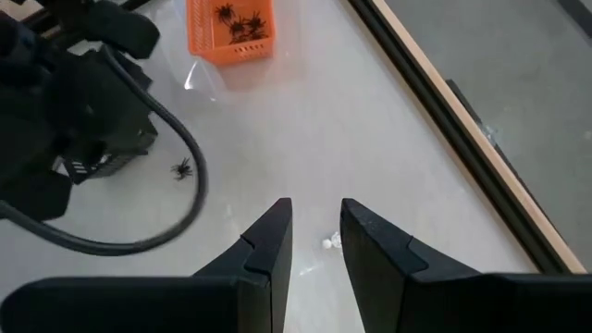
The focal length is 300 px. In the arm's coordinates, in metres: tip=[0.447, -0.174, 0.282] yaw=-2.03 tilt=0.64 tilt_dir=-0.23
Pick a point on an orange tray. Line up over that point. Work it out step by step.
Orange tray: at (247, 29)
Going straight down, the gripper lands at: (338, 239)
Offset right in the image ~ -0.120 m
Offset up in the image ~ 0.297 m
Image right, in the arm's axes = (cos(yaw), sin(yaw)) = (cos(-2.03), sin(-2.03)) = (-0.443, -0.896)
Image up, in the arm's axes = (-sin(yaw), cos(yaw)) = (0.896, -0.443)
Move = offset right * image right + offset up * image up = -0.120 * (-0.443, -0.896) + 0.297 * (0.896, -0.443) = (0.319, -0.024) m
Goal = tip + move = (0.447, -0.174) + (0.319, -0.024) = (0.766, -0.198) m
Distance to move = sqrt(0.319**2 + (-0.024)**2) = 0.320 m
Lined up before the move (within 0.02 m)? 0.320 >= 0.02, so no
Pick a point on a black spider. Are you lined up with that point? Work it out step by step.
Black spider: at (181, 169)
Going straight down, the gripper lands at: (338, 239)
Offset right in the image ~ -0.212 m
Offset up in the image ~ 0.094 m
Image right, in the arm's axes = (cos(yaw), sin(yaw)) = (cos(-2.03), sin(-2.03)) = (-0.443, -0.896)
Image up, in the arm's axes = (-sin(yaw), cos(yaw)) = (0.896, -0.443)
Move = offset right * image right + offset up * image up = -0.212 * (-0.443, -0.896) + 0.094 * (0.896, -0.443) = (0.178, 0.148) m
Goal = tip + move = (0.447, -0.174) + (0.178, 0.148) = (0.625, -0.026) m
Distance to move = sqrt(0.178**2 + 0.148**2) = 0.231 m
Lined up (within 0.02 m)? 0.231 >= 0.02, so no
